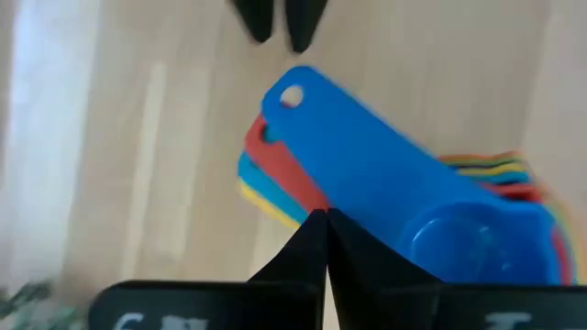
In terms of depth, which comes first from the camera: pixel [25, 90] or pixel [312, 237]? Use a full sentence. Answer: Of pixel [25, 90] and pixel [312, 237], the camera is closer to pixel [312, 237].
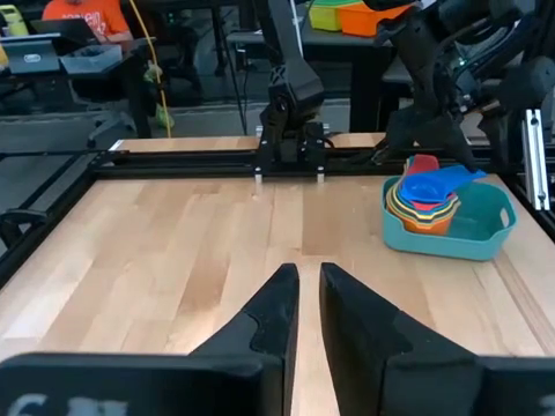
In terms of depth, which comes first from the camera: pixel [63, 93] or pixel [60, 146]? Use a full sentence. Answer: Of pixel [63, 93] and pixel [60, 146], the camera is closer to pixel [60, 146].
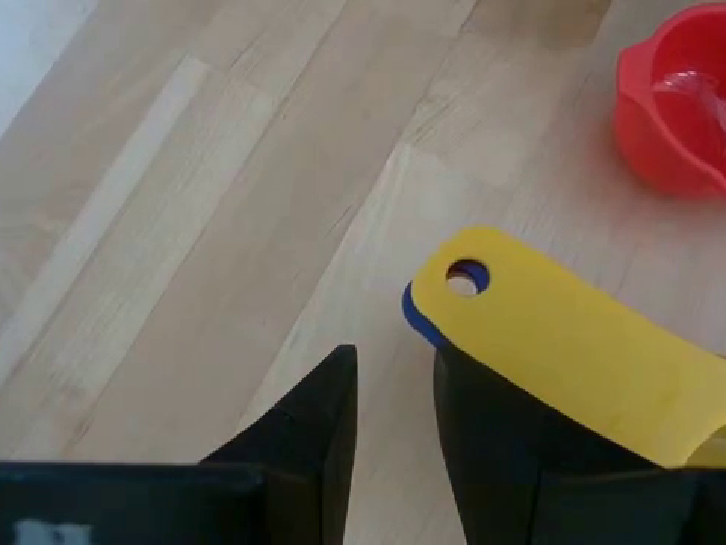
In terms of depth, which comes first from the camera: pixel [465, 302] or pixel [593, 144]? Use a full sentence. Answer: Of pixel [465, 302] and pixel [593, 144], the camera is closer to pixel [465, 302].
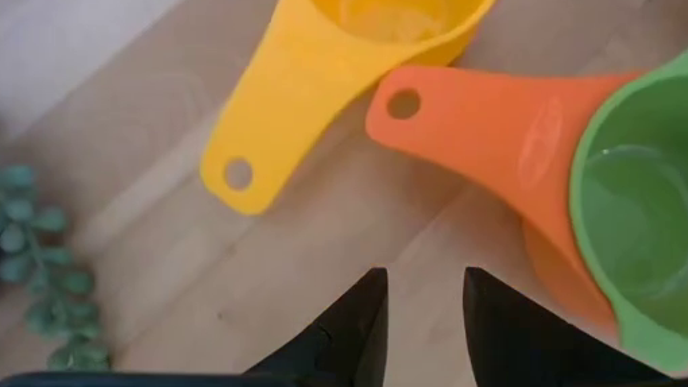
In terms of depth, which comes first from the camera: pixel [239, 202] or pixel [61, 95]? Use a full sentence. Answer: Of pixel [239, 202] and pixel [61, 95], the camera is closer to pixel [239, 202].
